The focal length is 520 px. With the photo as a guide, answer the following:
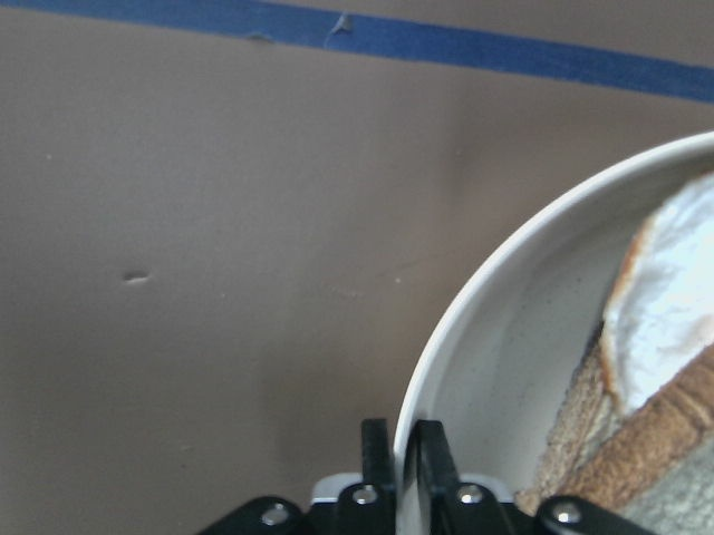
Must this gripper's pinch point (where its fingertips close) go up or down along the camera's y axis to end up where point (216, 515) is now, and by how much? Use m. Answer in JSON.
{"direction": "down", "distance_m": 0.022}

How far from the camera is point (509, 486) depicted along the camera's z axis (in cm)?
17.0

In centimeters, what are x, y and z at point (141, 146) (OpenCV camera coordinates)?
(-5.9, -3.3, 14.0)

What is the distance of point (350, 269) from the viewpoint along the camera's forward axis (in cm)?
15.3

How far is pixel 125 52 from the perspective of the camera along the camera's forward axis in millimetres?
135

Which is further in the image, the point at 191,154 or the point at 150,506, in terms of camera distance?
the point at 150,506

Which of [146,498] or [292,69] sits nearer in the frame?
[292,69]

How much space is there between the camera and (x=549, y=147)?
0.497 ft

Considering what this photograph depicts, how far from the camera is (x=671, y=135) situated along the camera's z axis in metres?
0.154

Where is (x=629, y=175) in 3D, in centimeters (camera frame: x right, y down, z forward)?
(7.9, -2.8, 15.2)

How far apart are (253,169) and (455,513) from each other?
0.100 metres

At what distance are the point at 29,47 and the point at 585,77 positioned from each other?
0.150 metres

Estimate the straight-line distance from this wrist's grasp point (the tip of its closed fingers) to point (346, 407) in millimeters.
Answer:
22

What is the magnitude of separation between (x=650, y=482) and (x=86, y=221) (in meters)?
0.178

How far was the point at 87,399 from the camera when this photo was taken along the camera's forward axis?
6.05 inches

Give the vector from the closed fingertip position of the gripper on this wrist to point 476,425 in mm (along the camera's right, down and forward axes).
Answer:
(25, -7, 6)

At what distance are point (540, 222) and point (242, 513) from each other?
11.1cm

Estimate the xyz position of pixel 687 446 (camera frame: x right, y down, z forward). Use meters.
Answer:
(0.093, 0.050, 0.147)

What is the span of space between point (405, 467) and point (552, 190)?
97mm

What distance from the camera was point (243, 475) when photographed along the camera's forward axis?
16.4cm

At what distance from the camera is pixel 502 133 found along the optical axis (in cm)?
14.9

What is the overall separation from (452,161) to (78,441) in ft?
0.458

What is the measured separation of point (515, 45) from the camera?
0.144 meters

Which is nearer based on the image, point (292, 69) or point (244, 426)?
point (292, 69)

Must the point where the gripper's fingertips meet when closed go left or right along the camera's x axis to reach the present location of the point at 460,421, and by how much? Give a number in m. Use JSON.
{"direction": "right", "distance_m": 0.020}
